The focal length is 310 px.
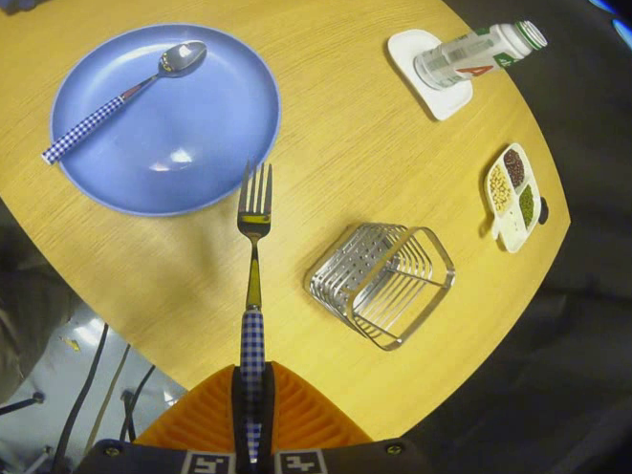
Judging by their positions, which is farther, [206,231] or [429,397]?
[429,397]

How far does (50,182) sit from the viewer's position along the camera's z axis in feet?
0.68

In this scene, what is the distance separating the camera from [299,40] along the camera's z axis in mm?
291

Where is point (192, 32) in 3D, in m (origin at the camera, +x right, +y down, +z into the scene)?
(-0.103, -0.226, 0.220)

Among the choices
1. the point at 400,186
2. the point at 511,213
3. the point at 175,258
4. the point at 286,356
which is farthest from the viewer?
the point at 511,213

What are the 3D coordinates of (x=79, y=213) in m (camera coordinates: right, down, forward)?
(-0.207, -0.027, 0.221)

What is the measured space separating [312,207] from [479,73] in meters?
0.28

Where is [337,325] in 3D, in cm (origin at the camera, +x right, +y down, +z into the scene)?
(2.7, 11.2, 33.8)

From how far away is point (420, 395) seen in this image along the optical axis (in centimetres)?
41.9

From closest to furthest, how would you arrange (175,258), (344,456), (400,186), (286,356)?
(344,456) → (175,258) → (286,356) → (400,186)

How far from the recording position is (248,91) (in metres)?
0.26

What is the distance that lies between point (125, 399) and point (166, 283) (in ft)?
3.28

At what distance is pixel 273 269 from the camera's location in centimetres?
30.1

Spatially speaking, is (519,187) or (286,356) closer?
(286,356)

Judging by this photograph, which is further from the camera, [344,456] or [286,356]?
[286,356]

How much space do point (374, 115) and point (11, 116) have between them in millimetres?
397

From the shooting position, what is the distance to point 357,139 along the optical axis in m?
0.33

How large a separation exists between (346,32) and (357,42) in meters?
0.02

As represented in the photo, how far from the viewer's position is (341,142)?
0.32m

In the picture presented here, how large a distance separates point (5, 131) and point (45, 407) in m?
1.28

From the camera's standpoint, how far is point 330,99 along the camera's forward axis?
31.1cm

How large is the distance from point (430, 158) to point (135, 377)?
3.717 feet

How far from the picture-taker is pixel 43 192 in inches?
8.05
